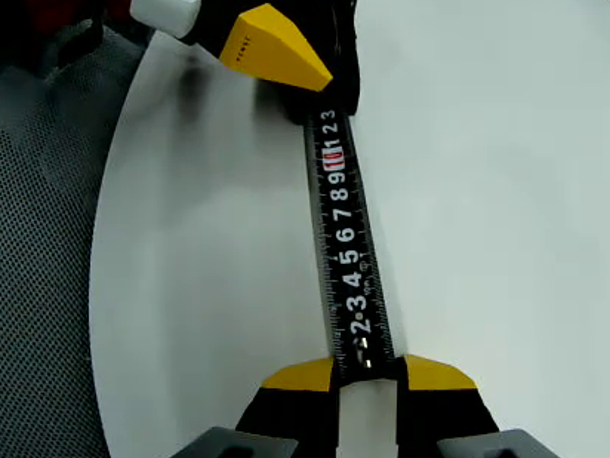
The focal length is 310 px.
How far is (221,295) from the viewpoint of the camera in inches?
6.03

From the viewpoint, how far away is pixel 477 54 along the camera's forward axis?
164mm

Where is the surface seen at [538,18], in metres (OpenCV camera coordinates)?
(0.189, -0.180, 0.165)

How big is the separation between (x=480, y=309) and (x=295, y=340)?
0.277 feet

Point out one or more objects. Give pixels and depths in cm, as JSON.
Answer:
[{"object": "blade", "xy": [342, 240], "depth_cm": 13.2}, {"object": "case", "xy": [329, 2], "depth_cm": 13.0}]

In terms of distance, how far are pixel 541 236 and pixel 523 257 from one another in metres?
0.015

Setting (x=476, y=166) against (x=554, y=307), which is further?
(x=476, y=166)

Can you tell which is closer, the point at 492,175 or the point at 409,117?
the point at 492,175

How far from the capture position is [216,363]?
144mm

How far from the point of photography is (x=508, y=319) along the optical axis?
11.4 centimetres

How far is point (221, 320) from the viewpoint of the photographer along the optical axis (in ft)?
0.491

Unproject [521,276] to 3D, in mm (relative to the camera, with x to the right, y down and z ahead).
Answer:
(97, 24, 118)

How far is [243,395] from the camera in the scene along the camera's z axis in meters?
0.136

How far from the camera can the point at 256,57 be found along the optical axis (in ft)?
0.412

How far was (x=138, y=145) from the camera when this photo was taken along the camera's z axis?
20.5cm

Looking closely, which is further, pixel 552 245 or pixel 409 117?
pixel 409 117

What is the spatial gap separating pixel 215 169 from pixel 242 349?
0.325ft

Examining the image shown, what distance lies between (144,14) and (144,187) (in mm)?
111
